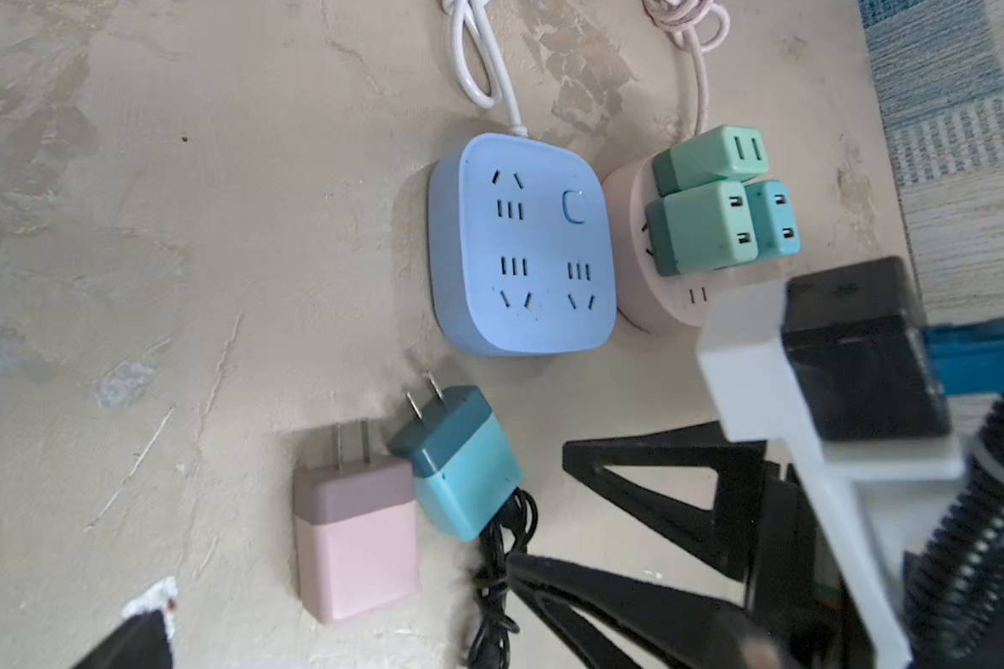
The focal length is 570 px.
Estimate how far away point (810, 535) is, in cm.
17.2
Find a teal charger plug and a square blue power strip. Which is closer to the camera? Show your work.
Teal charger plug: pixel (451, 444), depth ~ 22.9 cm
Square blue power strip: pixel (519, 242), depth ~ 26.5 cm
Comparison: 22.9 < 26.5
Closer: teal charger plug
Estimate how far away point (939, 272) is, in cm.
63.9
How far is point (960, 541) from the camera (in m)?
0.130
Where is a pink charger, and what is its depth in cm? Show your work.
Position in the image: (349, 504)
Opposite edges: (295, 527), (415, 518)
Span in pixels = sqrt((415 - 295)**2 + (527 - 518)**2) = 120 px
Actual span ~ 4.3 cm
Distance from the camera = focal length * actual span / span in pixels = 570 * 4.3 / 120 = 20.4 cm
